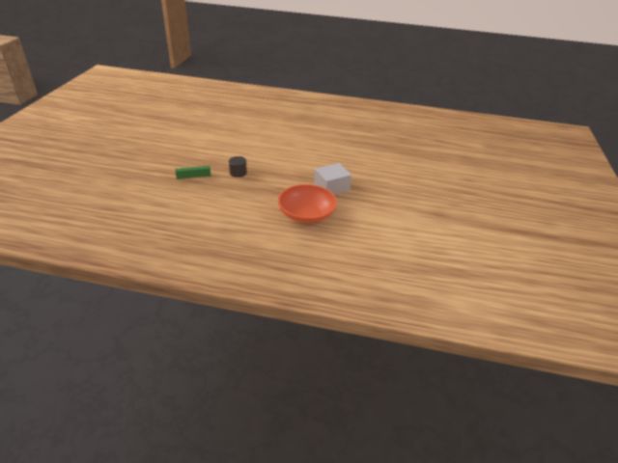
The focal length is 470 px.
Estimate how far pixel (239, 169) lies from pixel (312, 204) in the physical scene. approx. 19.2cm
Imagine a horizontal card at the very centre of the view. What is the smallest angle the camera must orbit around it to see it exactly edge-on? approx. 39 degrees
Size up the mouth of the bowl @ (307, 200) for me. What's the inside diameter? approx. 11.2cm
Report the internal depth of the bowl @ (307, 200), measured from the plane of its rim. approx. 3.0cm
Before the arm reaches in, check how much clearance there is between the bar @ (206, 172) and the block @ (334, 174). approx. 23.4cm
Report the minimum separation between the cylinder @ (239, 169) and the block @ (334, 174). approx. 15.7cm
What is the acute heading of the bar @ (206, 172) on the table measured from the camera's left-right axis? approx. 14 degrees
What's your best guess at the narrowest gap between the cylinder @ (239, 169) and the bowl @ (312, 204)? approx. 13.5cm
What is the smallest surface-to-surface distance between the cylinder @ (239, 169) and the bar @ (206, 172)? approx. 4.1cm
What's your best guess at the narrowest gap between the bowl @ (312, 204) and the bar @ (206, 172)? approx. 19.3cm
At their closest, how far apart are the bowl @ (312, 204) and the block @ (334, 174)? approx. 1.5cm
